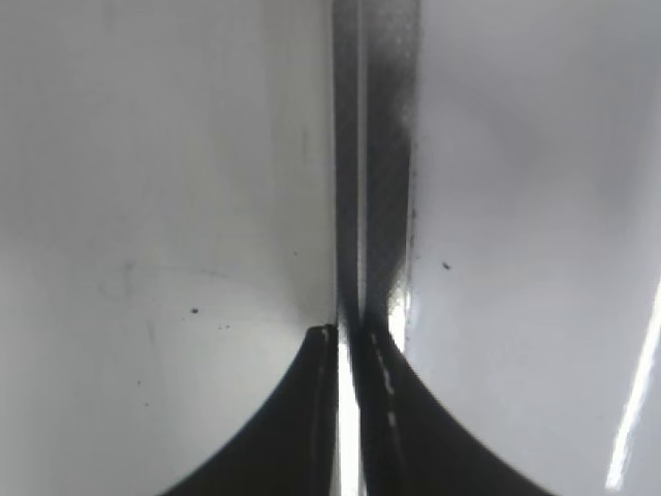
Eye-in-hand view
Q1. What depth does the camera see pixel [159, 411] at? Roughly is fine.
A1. 0.14 m

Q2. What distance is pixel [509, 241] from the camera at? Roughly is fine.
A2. 0.12 m

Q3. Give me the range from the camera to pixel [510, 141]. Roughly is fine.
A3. 0.11 m

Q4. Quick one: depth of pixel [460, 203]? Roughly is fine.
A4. 0.11 m

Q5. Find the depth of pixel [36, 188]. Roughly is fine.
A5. 0.11 m

